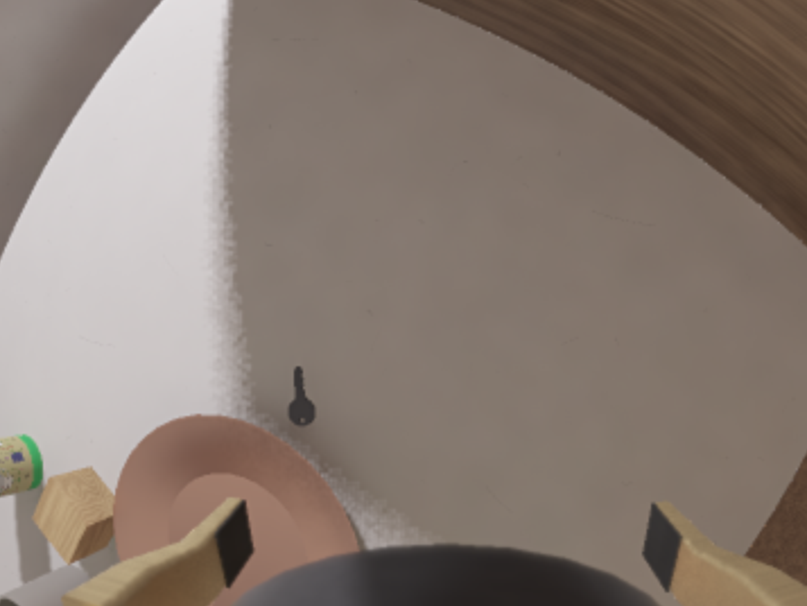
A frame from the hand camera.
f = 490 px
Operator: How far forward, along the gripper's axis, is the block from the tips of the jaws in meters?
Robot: The forward offset of the block from the gripper's fingertips along the approach axis is 0.166 meters.
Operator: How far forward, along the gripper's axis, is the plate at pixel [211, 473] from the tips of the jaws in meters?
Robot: The gripper's remaining advance to be level with the plate is 0.218 meters.
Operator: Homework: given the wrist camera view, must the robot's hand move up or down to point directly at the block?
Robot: To aim directly at the block, the end effector must shift, in its own camera frame, down.
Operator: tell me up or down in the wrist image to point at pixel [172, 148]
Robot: To line up on pixel [172, 148], the camera view shows the gripper should go up.
